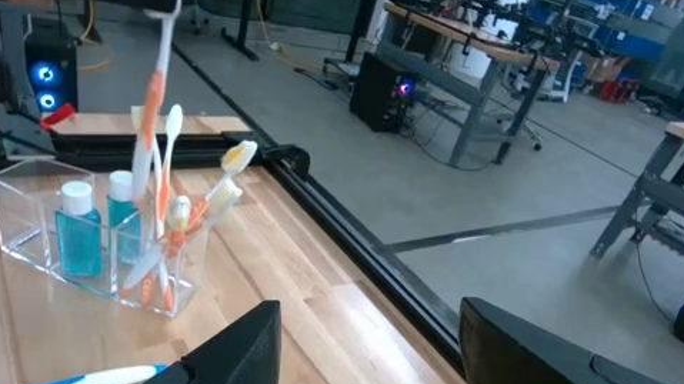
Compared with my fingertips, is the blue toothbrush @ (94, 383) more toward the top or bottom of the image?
Bottom
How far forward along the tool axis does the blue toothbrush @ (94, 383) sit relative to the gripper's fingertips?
About 18.6 cm
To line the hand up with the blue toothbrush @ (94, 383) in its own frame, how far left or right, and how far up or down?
18.7 cm left / 16.0 cm down
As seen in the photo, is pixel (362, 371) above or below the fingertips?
Below
